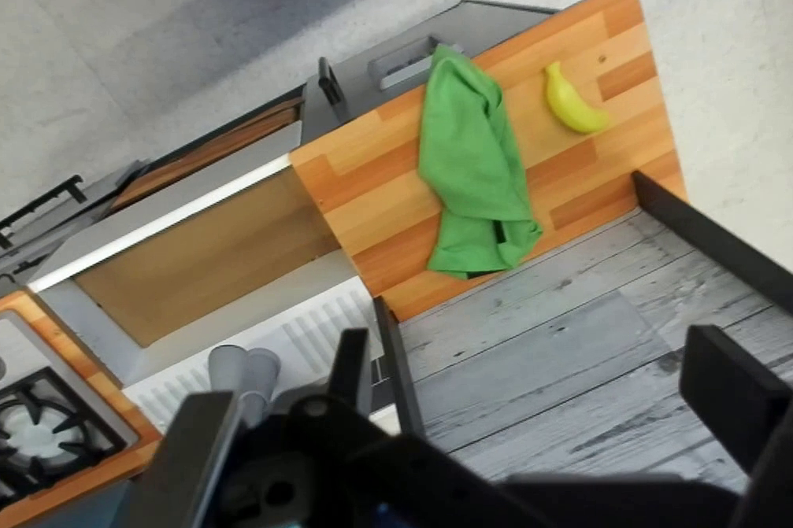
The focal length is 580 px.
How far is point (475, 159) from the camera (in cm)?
58.2
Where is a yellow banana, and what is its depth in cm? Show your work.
Position in the image: (580, 116)
Edge pixels: (547, 78), (597, 131)
Apparent span = √((597 - 547)² + (131 - 78)²) = 73 px
Actual span ≈ 7.6 cm
Depth = focal length · actual span / apparent span = 580 · 7.6 / 73 = 60.4 cm
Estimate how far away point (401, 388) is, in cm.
54.7
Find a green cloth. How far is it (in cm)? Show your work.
Position in the image: (468, 154)
Edge pixels: (466, 57), (486, 272)
Apparent span = √((486 - 466)² + (272 - 57)²) = 216 px
Actual span ≈ 23.3 cm
Depth = focal length · actual span / apparent span = 580 · 23.3 / 216 = 62.6 cm
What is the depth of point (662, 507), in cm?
8.9
